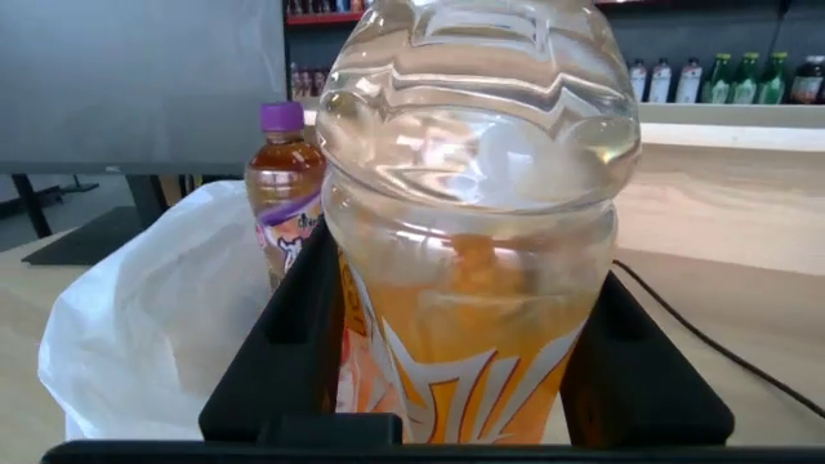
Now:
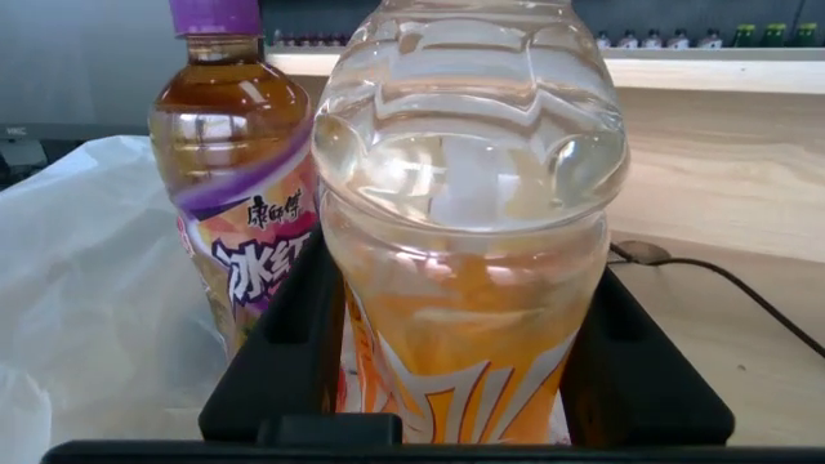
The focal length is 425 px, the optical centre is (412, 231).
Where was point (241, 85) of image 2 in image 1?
[292, 153]
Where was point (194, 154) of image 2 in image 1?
[269, 191]
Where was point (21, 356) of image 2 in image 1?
[164, 307]
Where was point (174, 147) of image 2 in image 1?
[259, 187]
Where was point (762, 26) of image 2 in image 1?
[738, 55]
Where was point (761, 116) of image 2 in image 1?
[657, 152]
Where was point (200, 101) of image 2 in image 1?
[272, 163]
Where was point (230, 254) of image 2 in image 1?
[287, 244]
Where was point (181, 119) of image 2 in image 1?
[263, 173]
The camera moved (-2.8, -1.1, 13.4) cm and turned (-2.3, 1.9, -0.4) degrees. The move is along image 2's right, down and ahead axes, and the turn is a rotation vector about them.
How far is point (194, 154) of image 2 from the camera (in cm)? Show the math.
In image 1: (269, 191)
Lens distortion: small
Corrected for the turn = (269, 191) rotated by (2.3, -1.9, 0.4) degrees = (253, 172)
Shift in x = 253 - 194 = 59 px
Pixels from centre = 253 - 412 = -159 px
Depth = (focal length · move right - pixels from centre · move ahead) / shift = (425 · (-2.8) - (-159) · 13.4) / 59 = (-1190 - (-2130.6)) / 59 = 940.6 / 59 = 15.9 cm
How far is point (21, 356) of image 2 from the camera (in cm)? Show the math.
In image 1: (164, 307)
Lens distortion: small
Corrected for the turn = (164, 307) rotated by (2.3, -1.9, 0.4) degrees = (146, 289)
Shift in x = 146 - 21 = 125 px
Pixels from centre = 146 - 412 = -266 px
Depth = (focal length · move right - pixels from centre · move ahead) / shift = (425 · (-2.8) - (-266) · 13.4) / 125 = (-1190 - (-3564.4)) / 125 = 2374.4 / 125 = 19.0 cm
